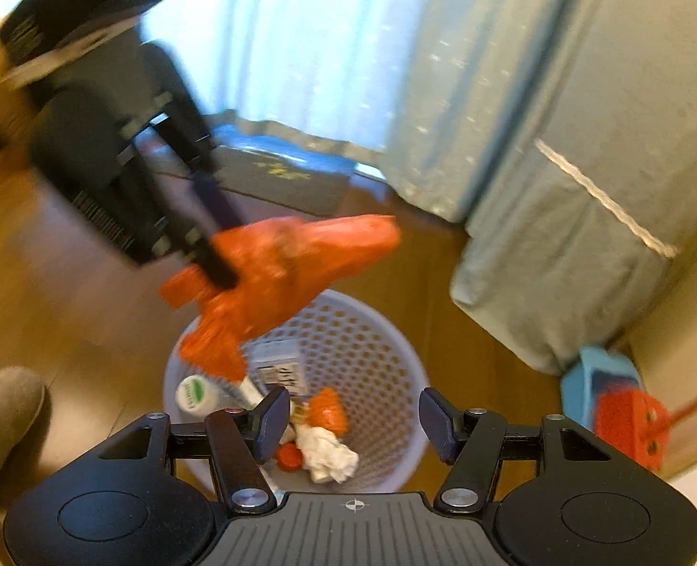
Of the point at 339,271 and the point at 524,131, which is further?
the point at 524,131

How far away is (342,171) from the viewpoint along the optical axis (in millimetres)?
1025

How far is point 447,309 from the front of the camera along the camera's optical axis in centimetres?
71.5

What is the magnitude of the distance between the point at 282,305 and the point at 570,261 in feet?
1.855

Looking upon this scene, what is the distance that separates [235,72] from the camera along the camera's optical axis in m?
0.885

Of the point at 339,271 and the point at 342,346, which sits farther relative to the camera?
the point at 342,346

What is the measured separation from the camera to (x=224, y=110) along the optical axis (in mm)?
977

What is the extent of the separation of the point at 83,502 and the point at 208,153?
0.199 m

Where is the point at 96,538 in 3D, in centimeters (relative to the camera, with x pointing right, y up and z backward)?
(-4.2, -4.0, -3.6)

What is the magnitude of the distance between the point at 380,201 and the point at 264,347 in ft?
2.160

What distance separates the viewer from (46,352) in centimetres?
43.1

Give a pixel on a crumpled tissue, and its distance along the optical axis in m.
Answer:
[329, 454], 0.363 m

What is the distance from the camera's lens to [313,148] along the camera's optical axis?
1019 mm

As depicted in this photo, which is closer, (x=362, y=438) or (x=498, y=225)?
(x=362, y=438)

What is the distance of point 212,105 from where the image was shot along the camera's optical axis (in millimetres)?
951

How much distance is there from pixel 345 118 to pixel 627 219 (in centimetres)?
76.2

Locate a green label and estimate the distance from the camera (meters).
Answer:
[195, 394], 0.263 meters

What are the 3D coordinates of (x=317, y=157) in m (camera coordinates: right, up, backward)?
(-0.093, 0.389, -1.055)

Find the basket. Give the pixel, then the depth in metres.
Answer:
(379,342), 0.380 metres

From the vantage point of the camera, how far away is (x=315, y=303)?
15.68 inches
